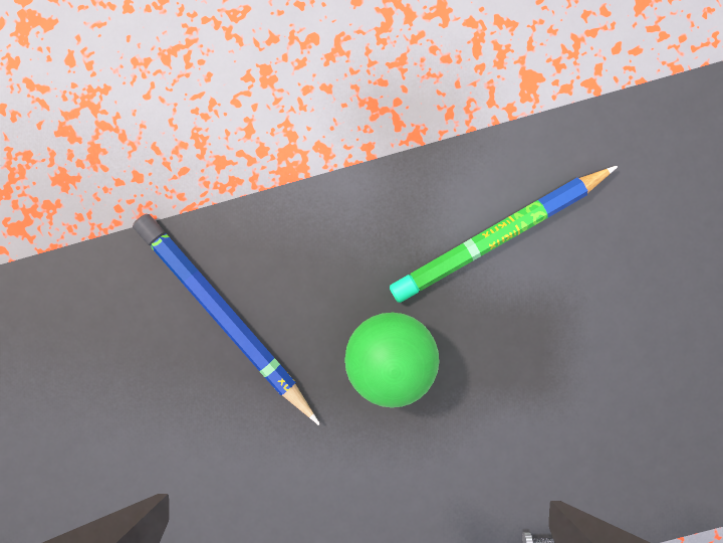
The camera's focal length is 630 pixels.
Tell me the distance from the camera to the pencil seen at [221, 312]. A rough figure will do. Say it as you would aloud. Two hundred ninety-nine millimetres
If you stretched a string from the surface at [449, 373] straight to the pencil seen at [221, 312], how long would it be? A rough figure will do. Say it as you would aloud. One hundred fourteen millimetres
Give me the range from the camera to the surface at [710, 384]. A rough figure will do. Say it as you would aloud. Three hundred eleven millimetres
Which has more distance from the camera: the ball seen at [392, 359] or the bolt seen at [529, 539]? The bolt
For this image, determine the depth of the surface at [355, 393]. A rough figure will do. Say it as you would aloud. Three hundred twelve millimetres
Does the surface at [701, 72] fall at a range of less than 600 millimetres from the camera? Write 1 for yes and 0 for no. 1
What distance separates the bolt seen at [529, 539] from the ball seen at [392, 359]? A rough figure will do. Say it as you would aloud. One hundred twenty-six millimetres
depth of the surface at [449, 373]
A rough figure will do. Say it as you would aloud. Three hundred eleven millimetres
